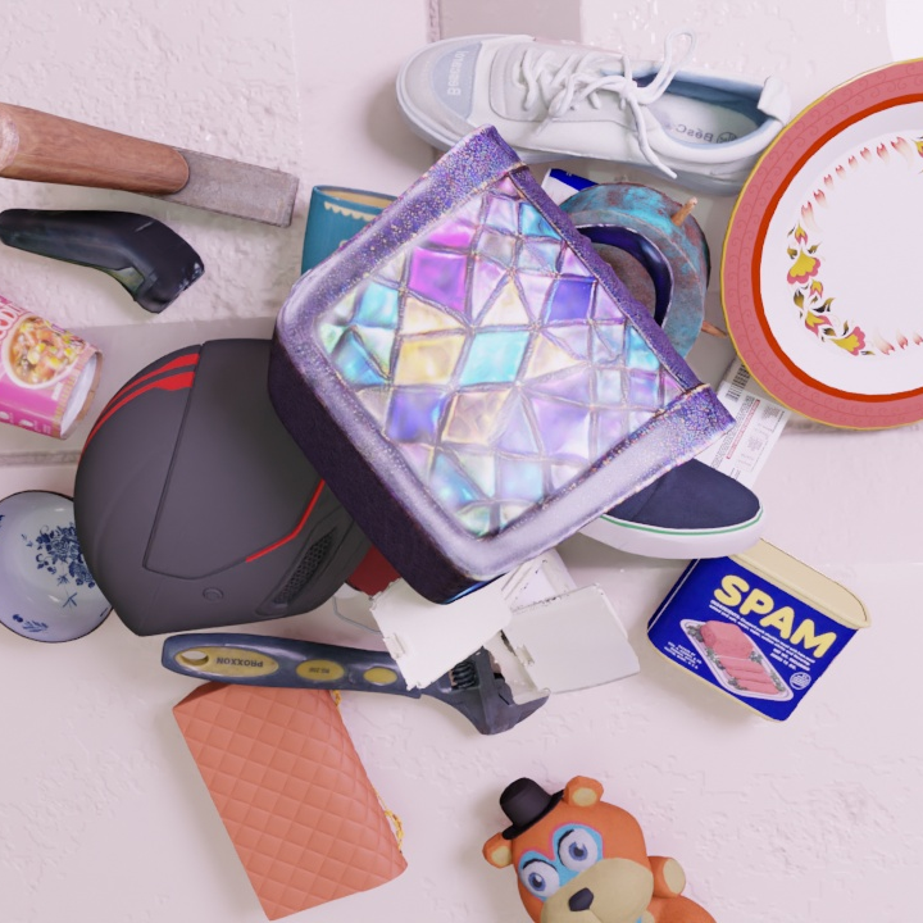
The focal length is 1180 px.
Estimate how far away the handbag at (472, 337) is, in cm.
64.0
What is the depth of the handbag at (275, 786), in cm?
85.4
